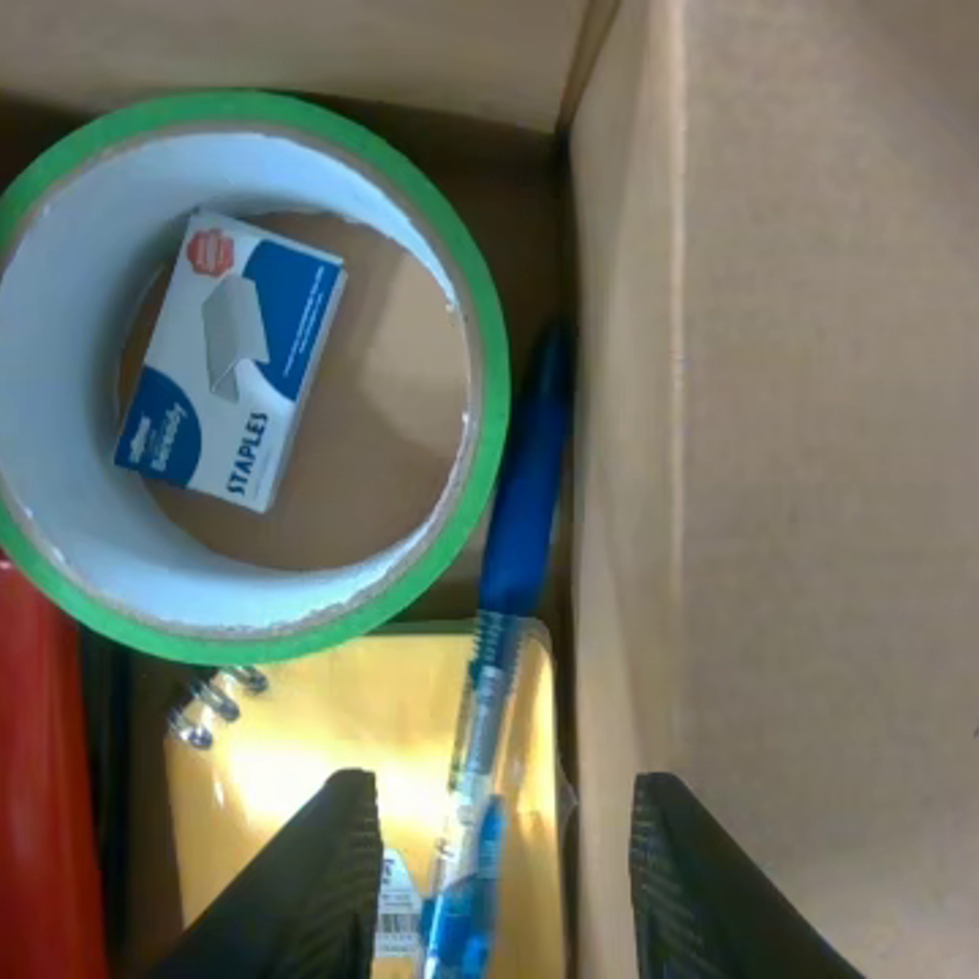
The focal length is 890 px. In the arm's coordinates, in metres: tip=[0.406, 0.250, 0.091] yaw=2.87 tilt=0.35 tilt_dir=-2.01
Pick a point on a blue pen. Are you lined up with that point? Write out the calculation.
Blue pen: pixel (515, 588)
Spot straight below the gripper: (486, 638)
Gap right in the picture: about 0.005 m
Gap up in the picture: about 0.009 m
Picture right, in the arm's axes = (cos(yaw), sin(yaw)) = (cos(2.87), sin(2.87)) = (-0.963, 0.268)
Picture up, in the arm's axes = (-sin(yaw), cos(yaw)) = (-0.268, -0.963)
Move = gap right * picture right + gap up * picture up = 0.005 * (-0.963, 0.268) + 0.009 * (-0.268, -0.963) = (-0.007, -0.007) m
New position = tip + move = (0.406, 0.250) + (-0.007, -0.007) = (0.399, 0.243) m
Length of the move = sqrt((-0.007)^2 + (-0.007)^2) = 0.010 m
Lined up (within 0.02 m)? 0.010 < 0.02, so yes
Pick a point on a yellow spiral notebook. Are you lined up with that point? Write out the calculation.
Yellow spiral notebook: pixel (286, 776)
Spot straight below the gripper: (486, 638)
Gap right in the picture: about -0.040 m
Gap up in the picture: about -0.030 m
Picture right, in the arm's axes = (cos(yaw), sin(yaw)) = (cos(2.87), sin(2.87)) = (-0.963, 0.268)
Picture up, in the arm's axes = (-sin(yaw), cos(yaw)) = (-0.268, -0.963)
Move = gap right * picture right + gap up * picture up = -0.040 * (-0.963, 0.268) + (-0.030) * (-0.268, -0.963) = (0.047, 0.018) m
New position = tip + move = (0.406, 0.250) + (0.047, 0.018) = (0.453, 0.268) m
Length of the move = sqrt(0.047^2 + 0.018^2) = 0.050 m
Lined up (within 0.02 m)? 0.050 >= 0.02, so no
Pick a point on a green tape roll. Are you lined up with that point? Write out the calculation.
Green tape roll: pixel (422, 466)
Spot straight below the gripper: (486, 638)
Gap right in the picture: about -0.014 m
Gap up in the picture: about 0.030 m
Picture right, in the arm's axes = (cos(yaw), sin(yaw)) = (cos(2.87), sin(2.87)) = (-0.963, 0.268)
Picture up, in the arm's axes = (-sin(yaw), cos(yaw)) = (-0.268, -0.963)
Move = gap right * picture right + gap up * picture up = -0.014 * (-0.963, 0.268) + 0.030 * (-0.268, -0.963) = (0.005, -0.033) m
New position = tip + move = (0.406, 0.250) + (0.005, -0.033) = (0.411, 0.217) m
Length of the move = sqrt(0.005^2 + (-0.033)^2) = 0.033 m
Lined up (within 0.02 m)? 0.033 >= 0.02, so no
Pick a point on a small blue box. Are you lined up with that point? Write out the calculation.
Small blue box: pixel (227, 360)
Spot straight below the gripper: (486, 638)
Gap right in the picture: about -0.051 m
Gap up in the picture: about 0.052 m
Picture right, in the arm's axes = (cos(yaw), sin(yaw)) = (cos(2.87), sin(2.87)) = (-0.963, 0.268)
Picture up, in the arm's axes = (-sin(yaw), cos(yaw)) = (-0.268, -0.963)
Move = gap right * picture right + gap up * picture up = -0.051 * (-0.963, 0.268) + 0.052 * (-0.268, -0.963) = (0.035, -0.064) m
New position = tip + move = (0.406, 0.250) + (0.035, -0.064) = (0.441, 0.186) m
Length of the move = sqrt(0.035^2 + (-0.064)^2) = 0.073 m
Lined up (within 0.02 m)? 0.073 >= 0.02, so no
